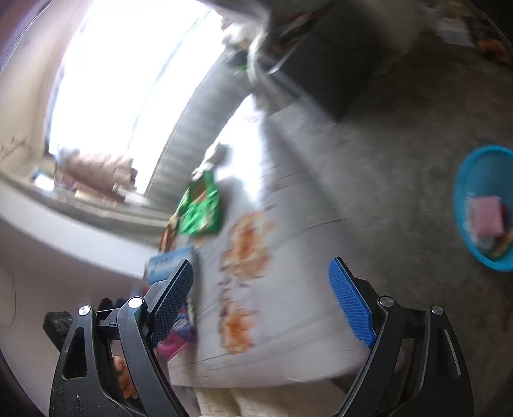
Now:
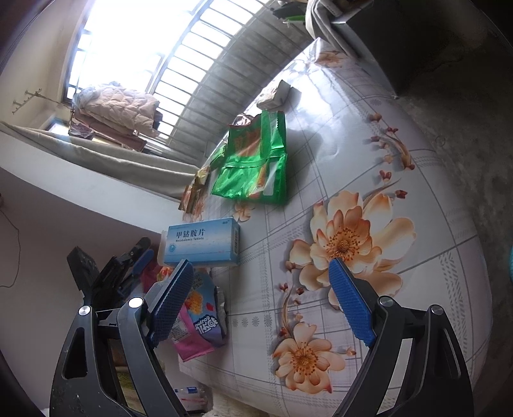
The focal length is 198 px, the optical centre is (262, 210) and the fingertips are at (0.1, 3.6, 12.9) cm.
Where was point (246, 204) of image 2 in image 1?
[201, 237]
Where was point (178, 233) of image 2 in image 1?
[156, 261]
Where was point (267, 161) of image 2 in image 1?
[210, 203]
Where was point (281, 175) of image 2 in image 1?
[217, 210]
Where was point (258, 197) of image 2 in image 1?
[206, 228]
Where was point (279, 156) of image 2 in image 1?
[215, 198]
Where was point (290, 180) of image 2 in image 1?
[222, 213]
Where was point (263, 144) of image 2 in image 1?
[208, 192]
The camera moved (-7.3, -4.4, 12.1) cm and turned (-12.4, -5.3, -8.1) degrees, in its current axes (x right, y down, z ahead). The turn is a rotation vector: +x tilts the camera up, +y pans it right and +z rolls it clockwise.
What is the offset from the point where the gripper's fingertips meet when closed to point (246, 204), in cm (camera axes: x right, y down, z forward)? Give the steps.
In image 1: (201, 237)
Lens distortion: too large to triangulate
Depth ≈ 33.2 cm
Right of the camera = (x - centre x) · depth / focal length = (246 - 262) · 33.2 / 198 = -2.7 cm
Down from the camera = (y - centre y) · depth / focal length = (204 - 210) · 33.2 / 198 = -1.0 cm
Offset = (right, down, depth) - fingertips = (-2.7, -1.0, 33.2) - (0.1, 3.6, 12.9) = (-2.8, -4.6, 20.3) cm
Is that point where the fingertips would close? no
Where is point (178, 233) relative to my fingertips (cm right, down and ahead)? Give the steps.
In image 1: (156, 261)
Lens distortion: too large to triangulate
Depth ≈ 31.6 cm
Right of the camera ≈ -14.3 cm
Down from the camera ≈ 3.8 cm
Offset = (right, down, depth) - fingertips = (-14.3, 3.8, 31.6) - (0.1, 3.6, 12.9) = (-14.4, 0.2, 18.7) cm
Is that point where the fingertips would close? no
